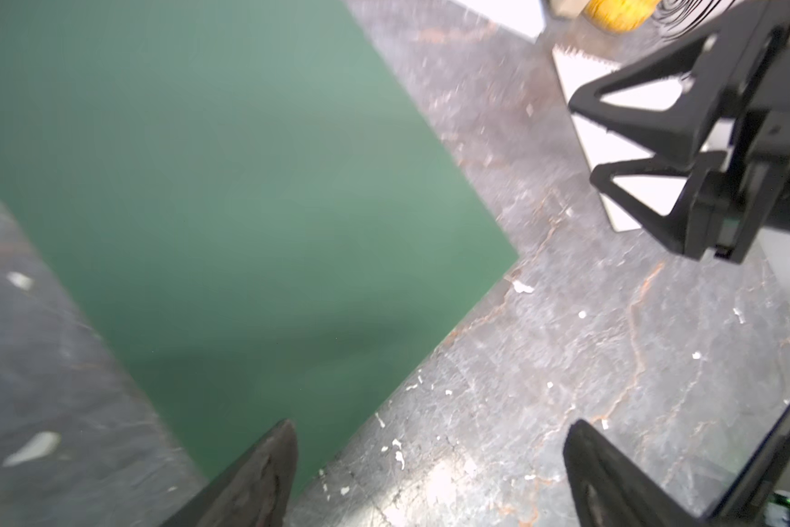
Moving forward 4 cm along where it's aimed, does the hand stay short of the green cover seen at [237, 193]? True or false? true
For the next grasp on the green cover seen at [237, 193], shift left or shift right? left
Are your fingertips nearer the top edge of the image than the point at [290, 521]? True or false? true
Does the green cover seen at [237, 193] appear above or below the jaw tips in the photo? above
